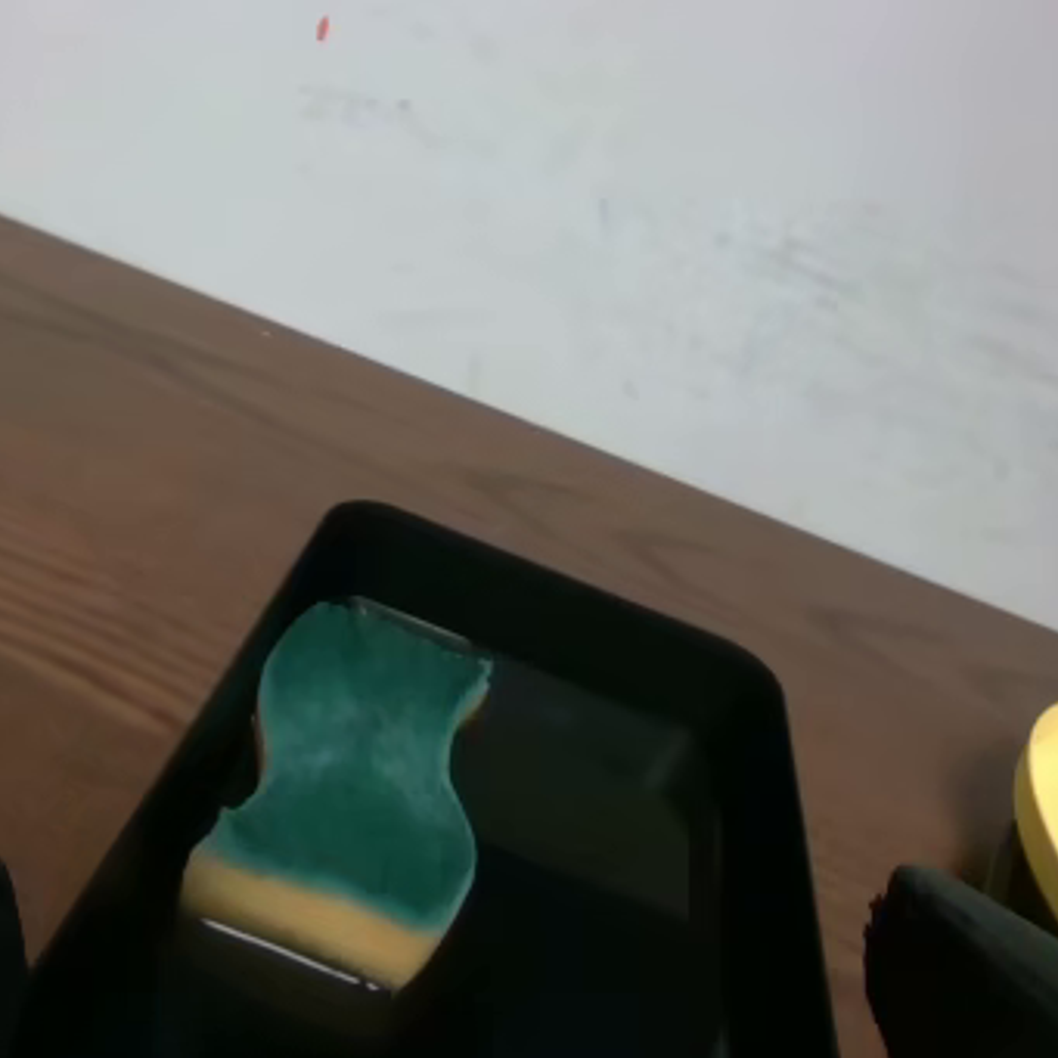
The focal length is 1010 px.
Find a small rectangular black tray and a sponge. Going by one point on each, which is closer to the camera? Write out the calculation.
Small rectangular black tray: at (631, 997), depth ≈ 29.5 cm
Sponge: at (333, 864), depth ≈ 26.3 cm
Compare the depths: 26.3 < 29.5
Closer: sponge
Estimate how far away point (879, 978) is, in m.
0.09
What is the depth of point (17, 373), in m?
0.47
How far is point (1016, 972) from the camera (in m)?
0.07
